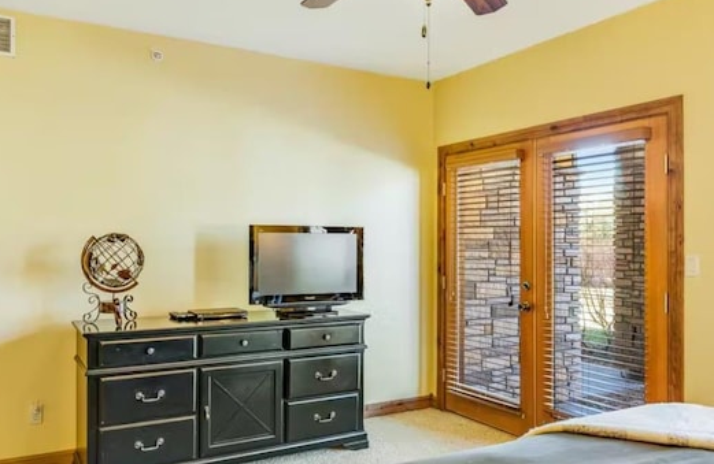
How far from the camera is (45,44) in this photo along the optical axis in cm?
361

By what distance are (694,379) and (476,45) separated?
2481 mm

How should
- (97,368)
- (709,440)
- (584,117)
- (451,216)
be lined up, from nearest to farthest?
1. (709,440)
2. (97,368)
3. (584,117)
4. (451,216)

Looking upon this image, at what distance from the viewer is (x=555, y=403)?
3.99 m

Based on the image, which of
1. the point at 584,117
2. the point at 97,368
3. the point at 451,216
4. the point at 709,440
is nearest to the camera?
the point at 709,440

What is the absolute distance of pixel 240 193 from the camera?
421 cm

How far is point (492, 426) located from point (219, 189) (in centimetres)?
261

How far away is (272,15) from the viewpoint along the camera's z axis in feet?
11.9

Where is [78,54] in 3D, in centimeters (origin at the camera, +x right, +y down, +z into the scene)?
(-172, -110, 370)

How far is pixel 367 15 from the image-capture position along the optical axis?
3648 mm

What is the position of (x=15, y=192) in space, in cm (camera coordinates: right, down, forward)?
(-200, -23, 350)

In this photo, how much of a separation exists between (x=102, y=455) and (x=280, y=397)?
1.05 m

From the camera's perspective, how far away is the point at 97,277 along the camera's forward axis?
3.48 meters

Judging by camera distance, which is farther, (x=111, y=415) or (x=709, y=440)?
(x=111, y=415)

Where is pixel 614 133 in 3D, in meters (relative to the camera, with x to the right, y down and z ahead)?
(1.54, -0.59, 3.66)

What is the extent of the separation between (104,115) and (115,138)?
0.16 metres

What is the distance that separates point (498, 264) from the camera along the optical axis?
4.47 meters

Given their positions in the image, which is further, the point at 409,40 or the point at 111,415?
the point at 409,40

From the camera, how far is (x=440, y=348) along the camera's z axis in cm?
500

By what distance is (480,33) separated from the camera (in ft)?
13.0

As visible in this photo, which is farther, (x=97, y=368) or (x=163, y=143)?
(x=163, y=143)

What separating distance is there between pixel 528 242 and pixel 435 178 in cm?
116

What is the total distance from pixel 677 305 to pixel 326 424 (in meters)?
2.18
